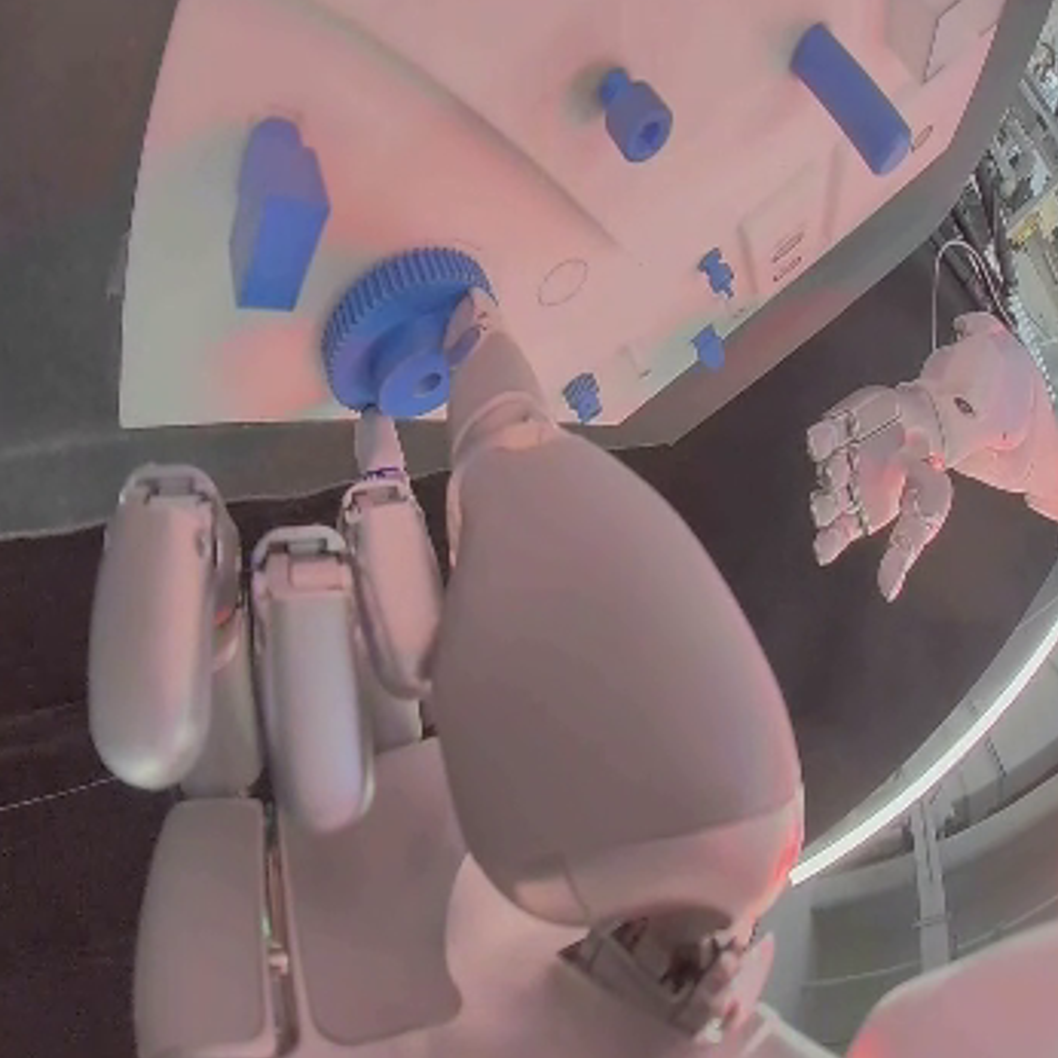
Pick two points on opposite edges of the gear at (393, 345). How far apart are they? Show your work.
Real span ≈ 5.2 cm
Opposite edges: (365, 411), (435, 248)
Span in the image = √((435 - 365)² + (411 - 248)²) = 177 px
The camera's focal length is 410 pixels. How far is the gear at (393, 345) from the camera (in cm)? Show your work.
Distance = focal length · real span / span in the image = 410 · 5.2 / 177 = 12.0 cm
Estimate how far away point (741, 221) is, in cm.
17.0
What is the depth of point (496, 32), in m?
0.057
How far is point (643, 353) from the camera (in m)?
0.270
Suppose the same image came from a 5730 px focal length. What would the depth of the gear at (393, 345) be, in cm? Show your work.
Distance = focal length · real span / span in the image = 5730 · 5.2 / 177 = 168.3 cm
